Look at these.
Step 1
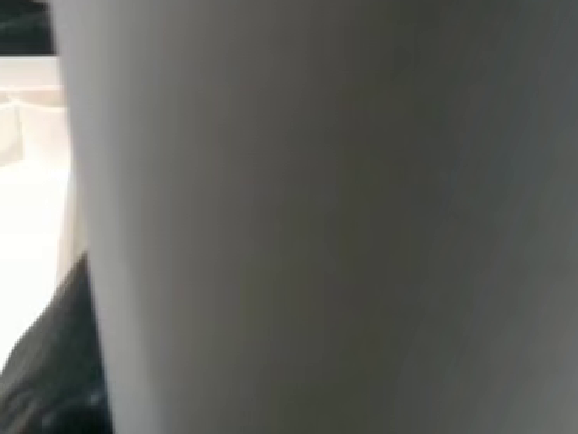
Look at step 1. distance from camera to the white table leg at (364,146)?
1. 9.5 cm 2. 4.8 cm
2
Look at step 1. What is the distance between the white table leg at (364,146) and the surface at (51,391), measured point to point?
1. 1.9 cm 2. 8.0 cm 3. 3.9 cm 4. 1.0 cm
3
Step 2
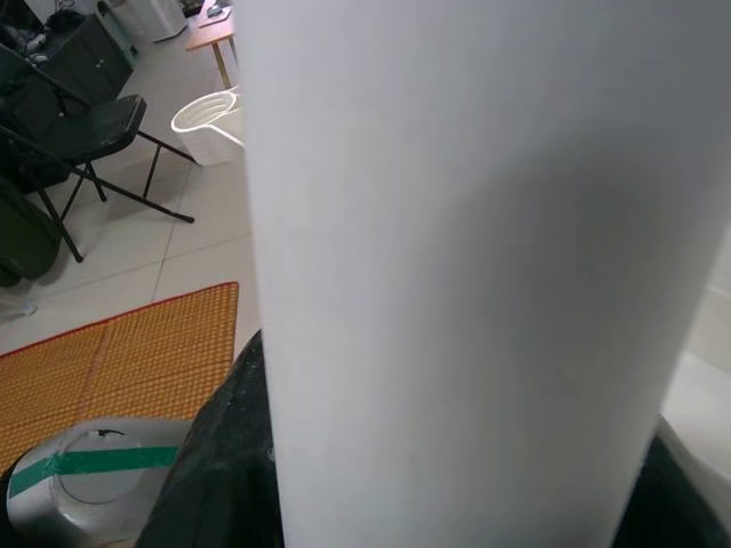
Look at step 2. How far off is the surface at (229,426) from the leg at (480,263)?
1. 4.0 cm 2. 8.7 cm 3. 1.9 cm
1
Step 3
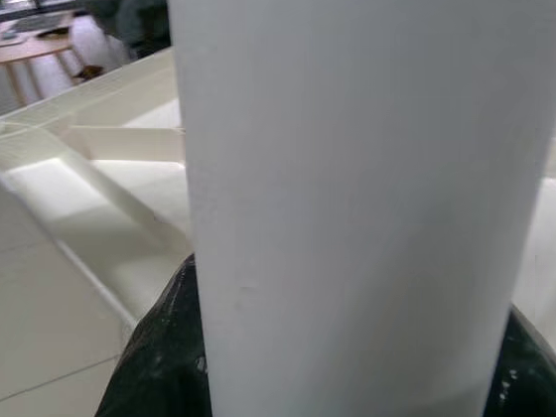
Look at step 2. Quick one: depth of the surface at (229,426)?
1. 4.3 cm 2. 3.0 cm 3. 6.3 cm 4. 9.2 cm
3
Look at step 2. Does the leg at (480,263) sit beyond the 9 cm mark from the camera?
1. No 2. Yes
1
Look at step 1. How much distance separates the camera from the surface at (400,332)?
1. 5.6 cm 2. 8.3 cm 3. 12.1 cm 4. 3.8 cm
1
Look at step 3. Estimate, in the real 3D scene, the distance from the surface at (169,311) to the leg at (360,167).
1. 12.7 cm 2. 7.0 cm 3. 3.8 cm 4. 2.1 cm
3
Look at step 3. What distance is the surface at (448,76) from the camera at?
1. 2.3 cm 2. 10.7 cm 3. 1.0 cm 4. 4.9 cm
4
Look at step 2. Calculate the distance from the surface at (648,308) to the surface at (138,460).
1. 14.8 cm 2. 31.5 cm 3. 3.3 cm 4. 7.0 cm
2
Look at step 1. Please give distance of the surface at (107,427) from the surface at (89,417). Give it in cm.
0.3 cm
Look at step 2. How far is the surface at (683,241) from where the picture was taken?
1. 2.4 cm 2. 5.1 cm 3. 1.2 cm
2
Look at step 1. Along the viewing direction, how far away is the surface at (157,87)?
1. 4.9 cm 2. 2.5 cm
1
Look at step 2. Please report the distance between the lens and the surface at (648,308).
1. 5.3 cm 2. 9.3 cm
1
